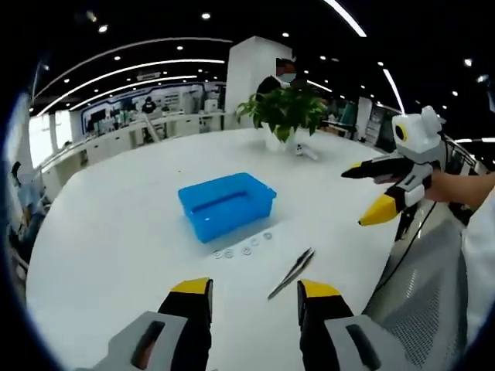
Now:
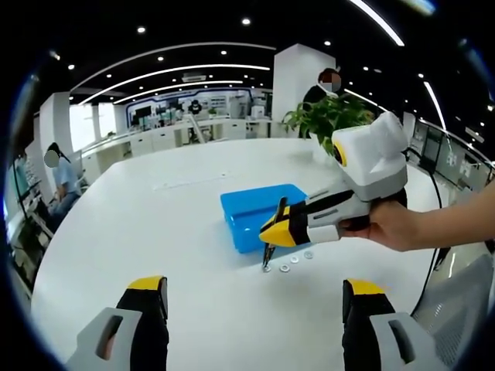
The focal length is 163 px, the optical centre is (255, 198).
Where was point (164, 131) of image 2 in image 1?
[118, 133]
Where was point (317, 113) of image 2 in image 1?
[269, 103]
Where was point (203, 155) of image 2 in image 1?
[159, 154]
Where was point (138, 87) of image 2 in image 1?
[94, 90]
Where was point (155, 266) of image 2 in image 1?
[128, 268]
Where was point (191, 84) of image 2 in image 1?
[145, 82]
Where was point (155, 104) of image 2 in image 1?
[109, 107]
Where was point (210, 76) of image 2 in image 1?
[165, 72]
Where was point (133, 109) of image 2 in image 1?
[88, 114]
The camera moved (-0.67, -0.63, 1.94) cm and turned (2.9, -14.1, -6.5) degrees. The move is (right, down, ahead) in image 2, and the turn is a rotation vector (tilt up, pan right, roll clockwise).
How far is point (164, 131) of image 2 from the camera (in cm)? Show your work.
Same point in image 1: (118, 133)
Lens distortion: too large to triangulate
Depth by eye: about 207.8 cm
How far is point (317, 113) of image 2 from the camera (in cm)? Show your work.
Same point in image 1: (269, 103)
Lens distortion: too large to triangulate
Depth by eye: about 54.4 cm
